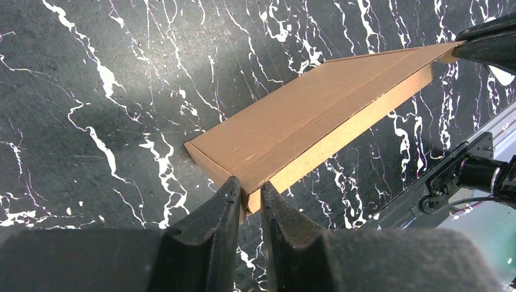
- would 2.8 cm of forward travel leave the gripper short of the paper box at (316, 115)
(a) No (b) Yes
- (b) Yes
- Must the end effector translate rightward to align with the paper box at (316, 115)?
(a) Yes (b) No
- (a) Yes
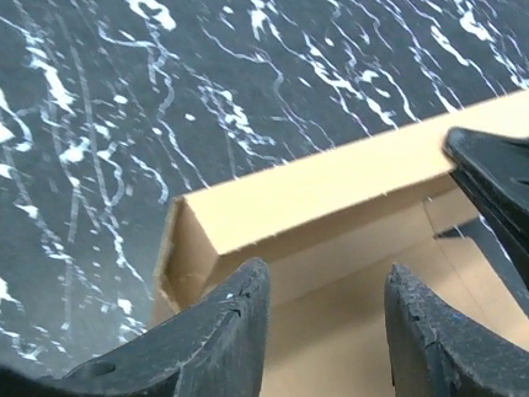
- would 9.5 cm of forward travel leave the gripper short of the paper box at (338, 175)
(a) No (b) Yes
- (a) No
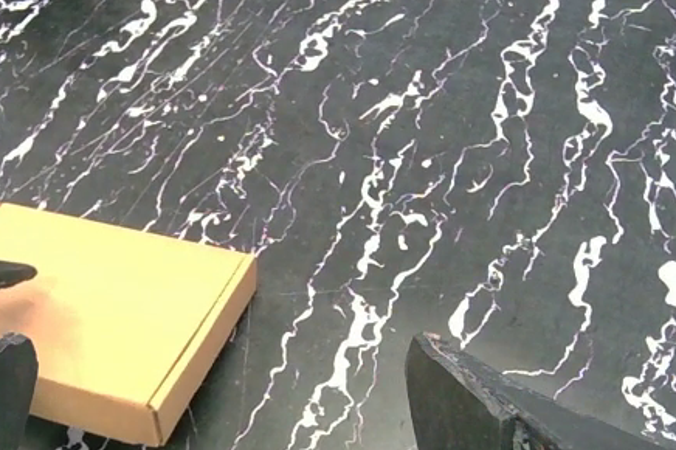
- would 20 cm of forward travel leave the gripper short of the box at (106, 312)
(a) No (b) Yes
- (a) No
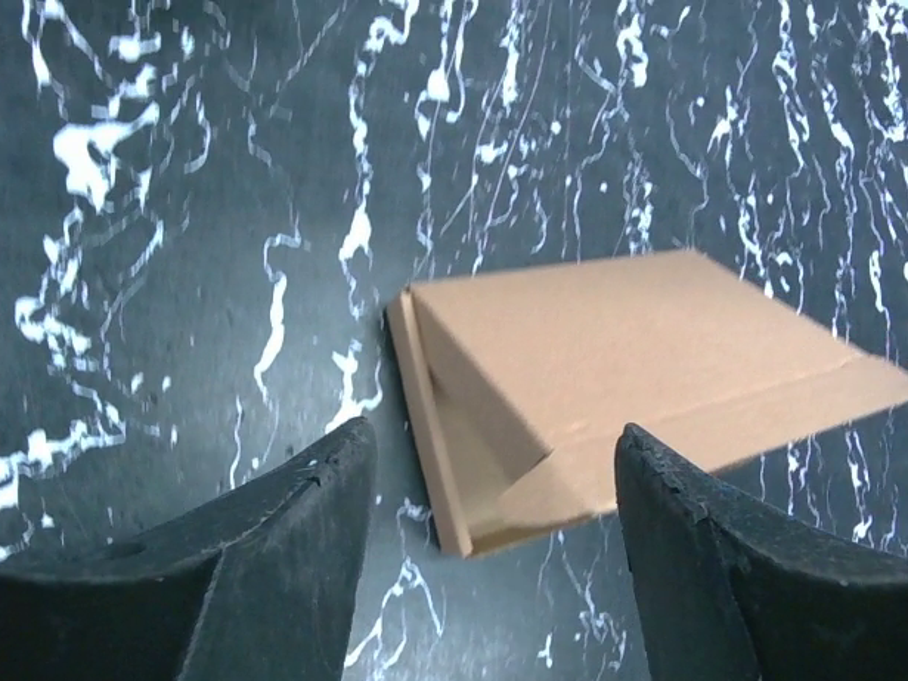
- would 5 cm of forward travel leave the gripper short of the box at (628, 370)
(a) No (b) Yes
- (b) Yes
